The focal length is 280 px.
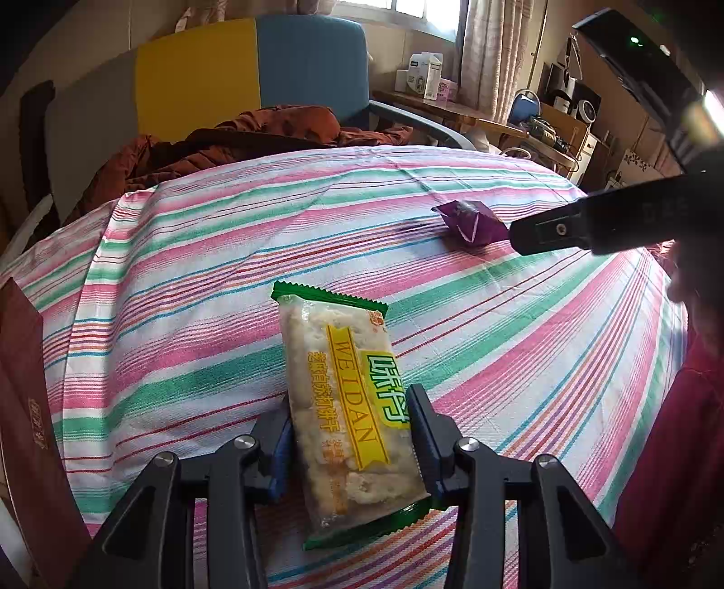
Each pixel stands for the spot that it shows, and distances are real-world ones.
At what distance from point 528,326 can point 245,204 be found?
0.26m

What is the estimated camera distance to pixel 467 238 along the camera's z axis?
8.19 inches

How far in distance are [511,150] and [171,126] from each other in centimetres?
116.5

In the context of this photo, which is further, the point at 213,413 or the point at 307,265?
the point at 307,265

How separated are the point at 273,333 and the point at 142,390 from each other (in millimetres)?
81

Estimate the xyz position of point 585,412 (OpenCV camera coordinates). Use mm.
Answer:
(146, 60, 124)

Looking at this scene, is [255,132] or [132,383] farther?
[255,132]

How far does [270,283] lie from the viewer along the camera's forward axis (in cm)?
16.7

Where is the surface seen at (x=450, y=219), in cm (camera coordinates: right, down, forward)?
(7.9, -8.1, 21.2)

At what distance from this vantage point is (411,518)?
0.08m

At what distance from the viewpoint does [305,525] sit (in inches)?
3.38

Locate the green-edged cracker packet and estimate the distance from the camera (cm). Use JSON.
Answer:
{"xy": [326, 335], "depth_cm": 11.2}

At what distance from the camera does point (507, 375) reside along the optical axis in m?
0.14

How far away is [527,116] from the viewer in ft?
4.10

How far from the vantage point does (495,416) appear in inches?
4.87

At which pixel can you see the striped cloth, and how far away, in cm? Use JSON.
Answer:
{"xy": [180, 271], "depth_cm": 16.6}

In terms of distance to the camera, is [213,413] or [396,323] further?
[396,323]

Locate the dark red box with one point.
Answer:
(22, 407)

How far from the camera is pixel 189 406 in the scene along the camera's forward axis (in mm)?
111

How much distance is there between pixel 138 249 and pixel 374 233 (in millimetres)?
206
